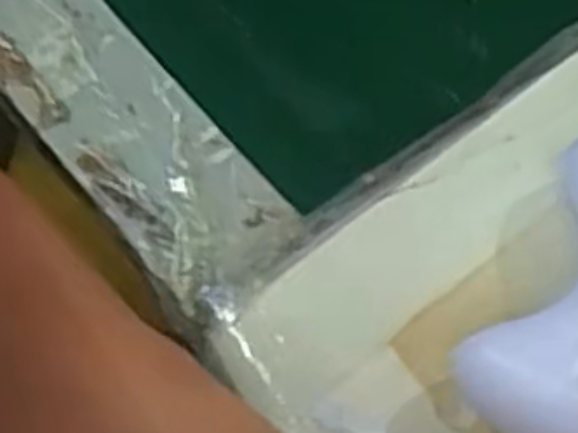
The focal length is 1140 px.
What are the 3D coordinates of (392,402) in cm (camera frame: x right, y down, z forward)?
(3.3, 5.9, 36.0)

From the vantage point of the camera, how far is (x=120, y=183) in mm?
408

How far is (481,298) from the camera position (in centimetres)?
37.8

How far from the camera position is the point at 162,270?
39.4 centimetres

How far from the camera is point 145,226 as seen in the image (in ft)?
1.32

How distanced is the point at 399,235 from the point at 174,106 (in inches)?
3.77

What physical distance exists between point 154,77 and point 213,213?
5.8 centimetres

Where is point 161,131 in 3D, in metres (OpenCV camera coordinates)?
(-0.045, -0.030, 0.415)

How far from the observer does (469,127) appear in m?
0.40

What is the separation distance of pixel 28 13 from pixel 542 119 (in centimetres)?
19.3

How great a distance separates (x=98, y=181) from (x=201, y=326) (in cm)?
6.7

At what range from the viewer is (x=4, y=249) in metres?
0.37

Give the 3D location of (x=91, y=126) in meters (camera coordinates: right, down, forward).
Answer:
(-0.069, -0.032, 0.418)

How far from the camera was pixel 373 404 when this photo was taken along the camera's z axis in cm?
35.9

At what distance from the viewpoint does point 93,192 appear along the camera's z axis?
0.41 metres

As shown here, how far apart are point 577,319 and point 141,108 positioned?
0.18m

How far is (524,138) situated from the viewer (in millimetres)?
399

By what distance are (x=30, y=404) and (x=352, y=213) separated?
0.410ft
